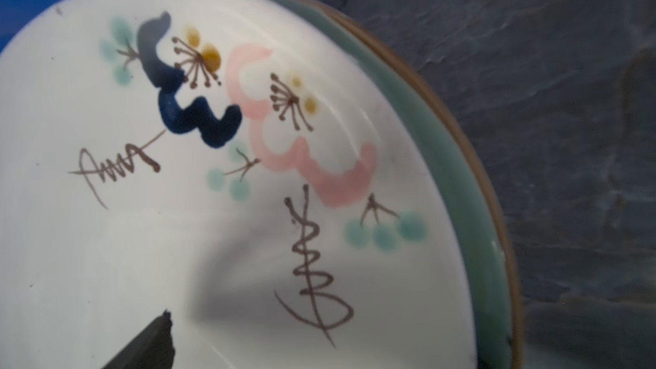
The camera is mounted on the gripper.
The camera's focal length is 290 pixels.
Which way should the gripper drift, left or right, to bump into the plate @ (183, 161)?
left
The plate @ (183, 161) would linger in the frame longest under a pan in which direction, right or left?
left
